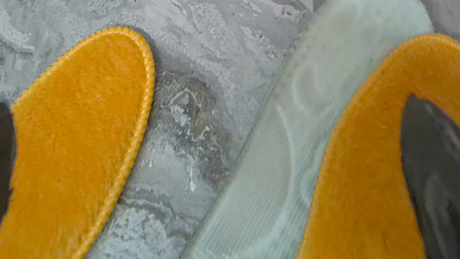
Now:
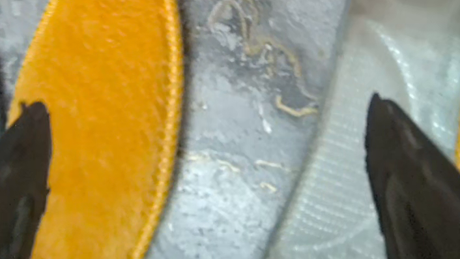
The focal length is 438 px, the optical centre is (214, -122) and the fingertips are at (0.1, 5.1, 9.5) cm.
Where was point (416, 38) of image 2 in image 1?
[301, 127]
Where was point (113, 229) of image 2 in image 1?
[51, 245]
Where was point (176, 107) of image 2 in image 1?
[131, 156]
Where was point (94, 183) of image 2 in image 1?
[46, 204]
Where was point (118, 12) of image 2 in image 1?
[112, 77]
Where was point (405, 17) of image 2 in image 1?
[298, 110]
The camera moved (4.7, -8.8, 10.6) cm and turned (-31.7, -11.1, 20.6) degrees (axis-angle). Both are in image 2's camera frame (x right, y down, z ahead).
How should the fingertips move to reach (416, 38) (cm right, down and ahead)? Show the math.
Same point in image 1: (301, 127)
Lens distortion: small
With the camera's turn undone = (301, 127) rotated by (31.7, 11.1, -20.6) degrees = (416, -185)
Shift in y = -185 - 38 = -223 px
Pixels from centre = -185 - (-122) = -63 px
Depth = (focal length * move down - pixels from centre * move ahead) / shift = (438 * (-8.8) - (-63) * 10.6) / (-223) = (-3854.4 - (-667.8)) / (-223) = -3186.6 / (-223) = 14.3 cm
Right of the camera ≈ 6.6 cm
Down from the camera ≈ 4.9 cm
Offset = (right, down, depth) - fingertips = (6.6, 4.9, 14.3) - (0.1, 5.1, 9.5) = (6.5, -0.2, 4.8) cm
If I closed now, would that point be between the fingertips? no
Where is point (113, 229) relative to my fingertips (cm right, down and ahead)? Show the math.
Same point in image 1: (51, 245)
Lens distortion: small
With the camera's turn undone = (51, 245) rotated by (31.7, 11.1, -20.6) degrees = (234, -49)
Shift in y = -49 - 229 = -278 px
Pixels from centre = -49 - (-122) = 73 px
Depth = (focal length * move down - pixels from centre * move ahead) / shift = (438 * (-8.8) - 73 * 10.6) / (-278) = (-3854.4 - 773.8) / (-278) = -4628.2 / (-278) = 16.6 cm
Right of the camera ≈ -3.8 cm
Down from the camera ≈ 12.4 cm
Offset = (right, down, depth) - fingertips = (-3.8, 12.4, 16.6) - (0.1, 5.1, 9.5) = (-3.9, 7.3, 7.1) cm
If I closed now, would that point be between the fingertips? no
